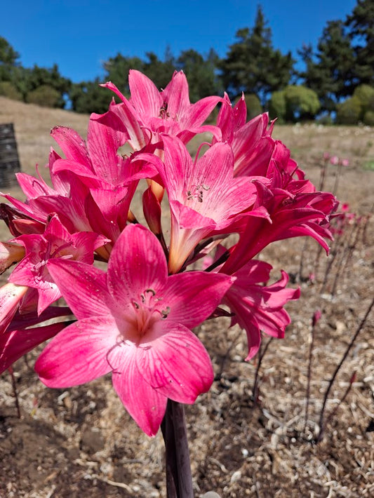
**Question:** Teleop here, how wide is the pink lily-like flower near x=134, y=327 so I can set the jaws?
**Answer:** 10.1 centimeters

